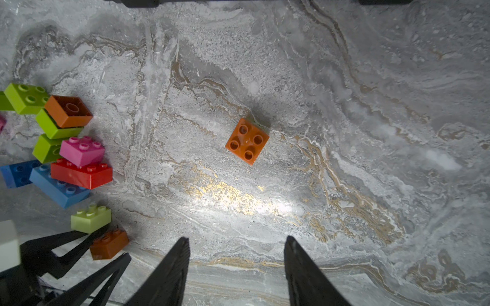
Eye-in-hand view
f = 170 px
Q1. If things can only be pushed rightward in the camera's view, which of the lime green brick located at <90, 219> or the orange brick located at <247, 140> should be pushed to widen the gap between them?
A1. the orange brick

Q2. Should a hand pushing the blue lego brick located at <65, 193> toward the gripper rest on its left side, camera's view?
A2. yes

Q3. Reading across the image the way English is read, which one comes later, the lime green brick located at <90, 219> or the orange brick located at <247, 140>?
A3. the orange brick

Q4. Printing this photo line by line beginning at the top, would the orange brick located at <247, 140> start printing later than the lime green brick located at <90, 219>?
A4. no

